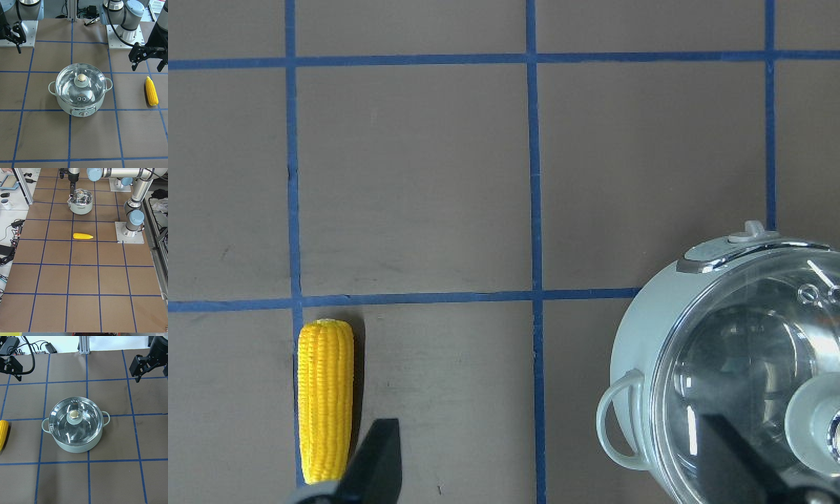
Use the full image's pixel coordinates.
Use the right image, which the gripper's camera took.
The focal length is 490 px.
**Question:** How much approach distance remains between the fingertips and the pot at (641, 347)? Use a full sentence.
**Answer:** Projected onto the approach axis, the distance from the fingertips to the pot at (641, 347) comes to 22.8 cm.

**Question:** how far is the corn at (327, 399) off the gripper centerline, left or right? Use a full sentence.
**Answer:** Centering the tool tip on the corn at (327, 399) calls for a sideways translation of 17.6 cm left.

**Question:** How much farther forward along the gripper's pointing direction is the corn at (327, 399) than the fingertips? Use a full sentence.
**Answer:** Along the gripper's pointing direction, the corn at (327, 399) lies ahead of the fingertips by 27.2 cm.

